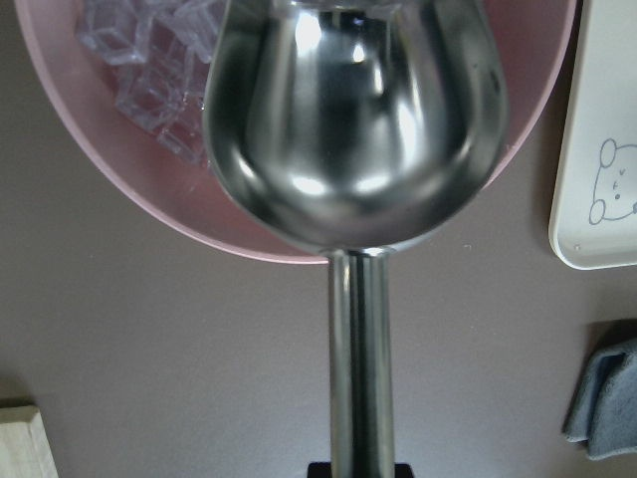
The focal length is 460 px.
What depth would a depth sensor at the camera report for the point at (x=414, y=437)?
=> ~14.3 inches
What is the distance between the camera and the point at (x=301, y=168)?
=> ~3.9 inches
distance camera the point at (x=255, y=441)
=> ~13.3 inches
Which is farther from the spot the photo was taken from, the point at (x=429, y=200) or the point at (x=520, y=54)?
=> The point at (x=520, y=54)
